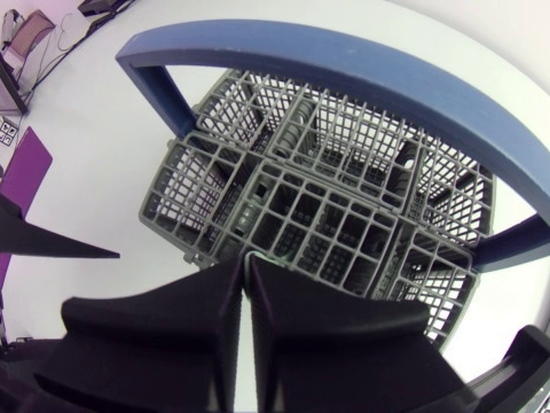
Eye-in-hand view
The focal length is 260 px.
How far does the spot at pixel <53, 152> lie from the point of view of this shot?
36.7 centimeters, roughly.
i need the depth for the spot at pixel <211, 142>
Close to 16.2 centimeters.
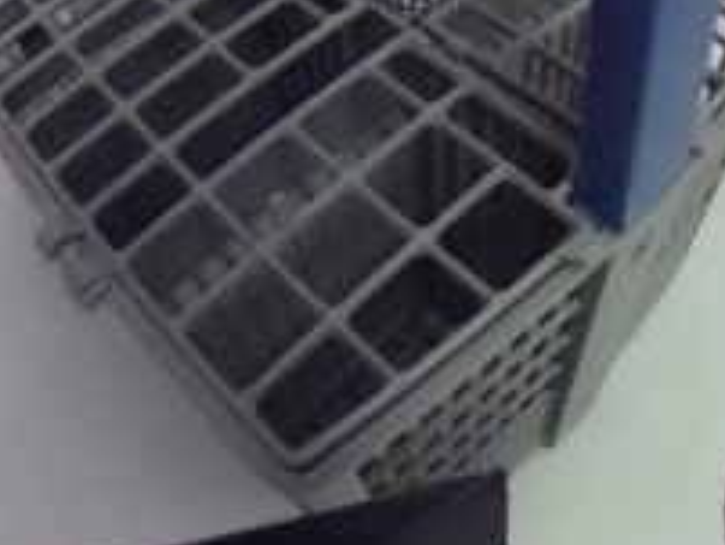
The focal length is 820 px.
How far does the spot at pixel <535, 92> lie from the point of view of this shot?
14.1 centimeters, roughly.
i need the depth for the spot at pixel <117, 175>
Close to 14.4 centimeters.
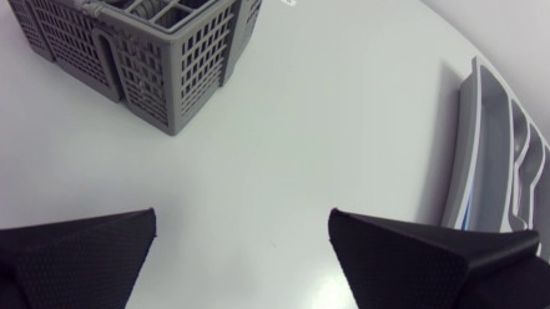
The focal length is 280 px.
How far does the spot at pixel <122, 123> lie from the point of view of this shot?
21.5 centimeters, roughly.
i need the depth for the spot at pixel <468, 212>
Close to 28.2 centimeters.
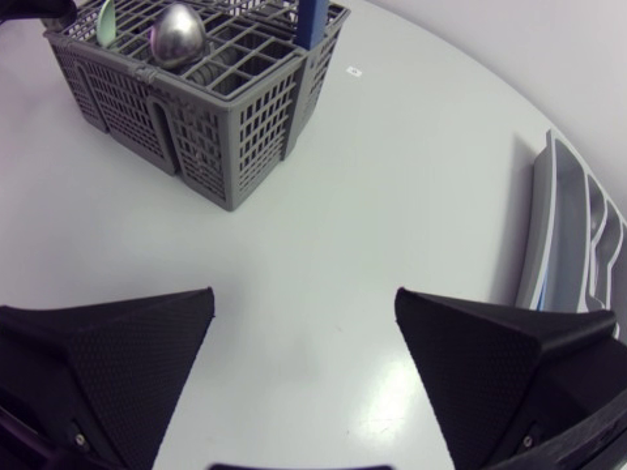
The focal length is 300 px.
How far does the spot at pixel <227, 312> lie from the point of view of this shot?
19.9 centimeters, roughly.
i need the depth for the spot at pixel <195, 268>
Close to 20.6 centimeters.
